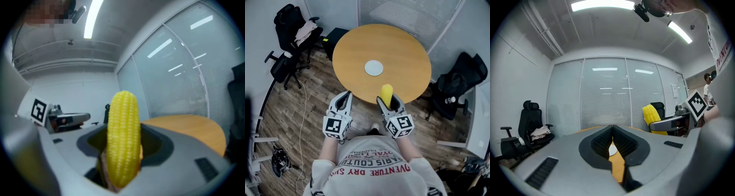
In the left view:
I need to know if the spot at (87, 106) is closer than 500 centimetres to the camera. Answer in JSON.

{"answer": true}

I need to know if the spot at (139, 58) is closer than 300 centimetres to the camera. Answer in JSON.

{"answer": true}

I need to know if the spot at (83, 92) is closer than 100 centimetres to the camera. Answer in JSON.

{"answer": false}

I need to know if the spot at (122, 64) is closer than 100 centimetres to the camera. Answer in JSON.

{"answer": false}

I need to know if the spot at (74, 88) is closer than 100 centimetres to the camera. Answer in JSON.

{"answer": false}

